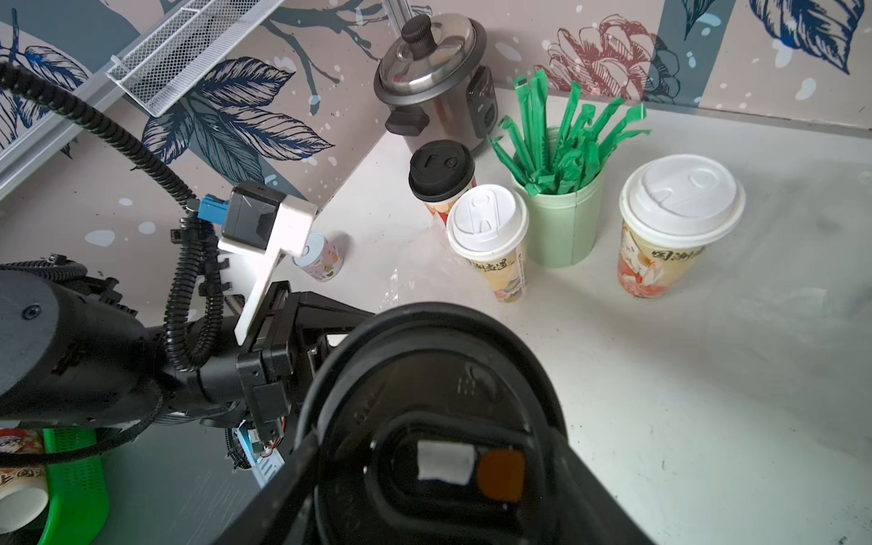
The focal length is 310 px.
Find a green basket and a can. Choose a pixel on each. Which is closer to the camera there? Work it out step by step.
Green basket: at (70, 472), depth ≈ 51.7 cm
Can: at (320, 257), depth ≈ 57.3 cm
Comparison: 51.7 < 57.3
Closer to the camera: green basket
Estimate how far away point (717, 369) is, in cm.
34.5
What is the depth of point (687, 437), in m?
0.33
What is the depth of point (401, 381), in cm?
8.7
